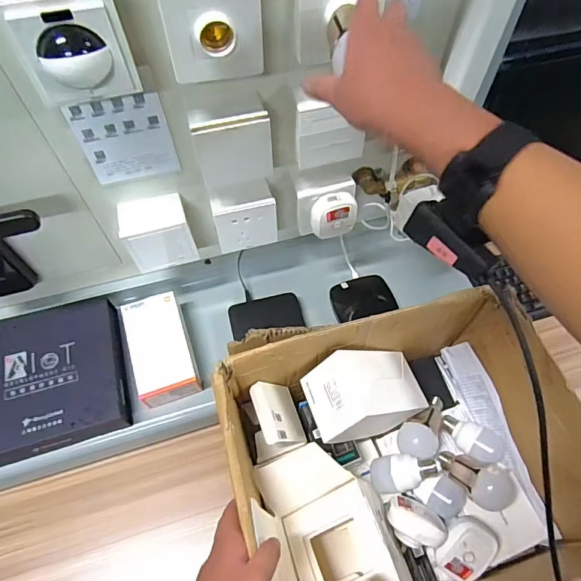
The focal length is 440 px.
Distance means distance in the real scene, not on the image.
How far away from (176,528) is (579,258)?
0.724m

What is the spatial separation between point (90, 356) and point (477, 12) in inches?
26.06

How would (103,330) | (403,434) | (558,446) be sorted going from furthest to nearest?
(103,330) → (403,434) → (558,446)

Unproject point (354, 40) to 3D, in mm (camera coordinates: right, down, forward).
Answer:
(50, -193, 343)

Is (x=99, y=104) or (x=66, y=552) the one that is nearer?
(x=99, y=104)

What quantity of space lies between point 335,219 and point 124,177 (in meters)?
0.281

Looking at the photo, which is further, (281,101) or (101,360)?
(101,360)

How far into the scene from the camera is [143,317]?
68.1 cm

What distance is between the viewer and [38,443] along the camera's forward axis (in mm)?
604

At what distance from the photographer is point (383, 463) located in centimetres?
57.3

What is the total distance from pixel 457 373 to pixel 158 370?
1.501 ft

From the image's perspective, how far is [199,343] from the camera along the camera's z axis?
713 millimetres

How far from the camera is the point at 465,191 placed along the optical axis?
0.876 ft

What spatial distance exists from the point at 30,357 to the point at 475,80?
2.326 ft

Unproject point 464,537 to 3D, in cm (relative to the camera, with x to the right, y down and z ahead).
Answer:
(21.9, 31.0, 52.2)

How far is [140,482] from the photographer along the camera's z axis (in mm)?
731

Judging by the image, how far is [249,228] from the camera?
0.649 metres

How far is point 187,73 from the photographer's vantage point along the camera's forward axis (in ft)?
1.418

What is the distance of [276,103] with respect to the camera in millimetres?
549

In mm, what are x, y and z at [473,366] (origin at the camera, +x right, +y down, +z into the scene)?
(274, 114, 631)

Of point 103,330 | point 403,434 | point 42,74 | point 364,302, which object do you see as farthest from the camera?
point 364,302

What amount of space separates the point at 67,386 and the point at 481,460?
1.961 ft

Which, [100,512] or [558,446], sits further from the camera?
[100,512]
